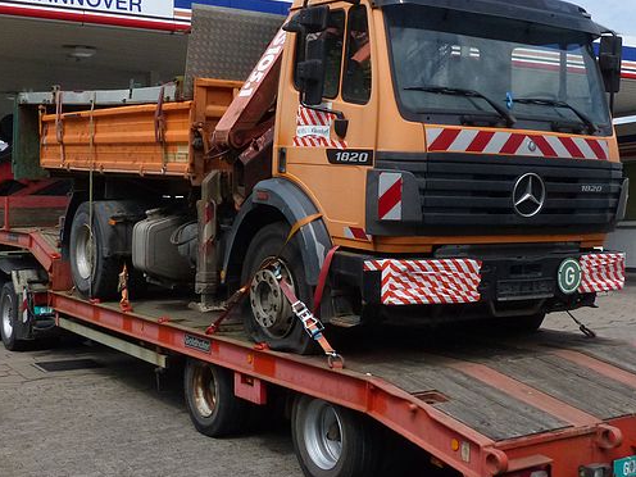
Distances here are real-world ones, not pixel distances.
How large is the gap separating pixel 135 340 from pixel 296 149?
10.2 ft

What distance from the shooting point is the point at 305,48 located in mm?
5988

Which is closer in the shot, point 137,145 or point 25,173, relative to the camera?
point 137,145

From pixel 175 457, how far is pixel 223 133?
2.38 meters

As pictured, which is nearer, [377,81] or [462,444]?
[462,444]

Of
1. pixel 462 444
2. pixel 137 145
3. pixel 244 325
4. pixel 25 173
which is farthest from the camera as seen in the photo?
pixel 25 173

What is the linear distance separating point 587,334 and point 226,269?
2.76 meters

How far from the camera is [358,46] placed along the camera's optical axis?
5707mm

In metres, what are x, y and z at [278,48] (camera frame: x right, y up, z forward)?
(-0.28, 1.39, 6.71)

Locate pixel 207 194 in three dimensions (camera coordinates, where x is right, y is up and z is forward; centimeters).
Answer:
(-87, 35, 733)

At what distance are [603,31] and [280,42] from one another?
2.30 metres

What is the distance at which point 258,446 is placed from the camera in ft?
22.7

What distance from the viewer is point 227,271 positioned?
700 centimetres

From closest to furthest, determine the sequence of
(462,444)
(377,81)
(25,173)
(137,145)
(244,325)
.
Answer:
(462,444) < (377,81) < (244,325) < (137,145) < (25,173)

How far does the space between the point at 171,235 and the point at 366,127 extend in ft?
10.5

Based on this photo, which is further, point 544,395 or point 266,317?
point 266,317

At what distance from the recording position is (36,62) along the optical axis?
1686cm

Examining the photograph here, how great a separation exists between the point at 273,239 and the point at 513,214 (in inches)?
67.7

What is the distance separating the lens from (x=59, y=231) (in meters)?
10.4

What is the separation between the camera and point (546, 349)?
6398 mm

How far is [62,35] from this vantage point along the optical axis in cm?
1432

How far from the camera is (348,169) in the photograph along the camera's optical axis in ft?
18.7

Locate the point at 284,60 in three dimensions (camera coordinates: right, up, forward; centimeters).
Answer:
(-24, 126, 652)
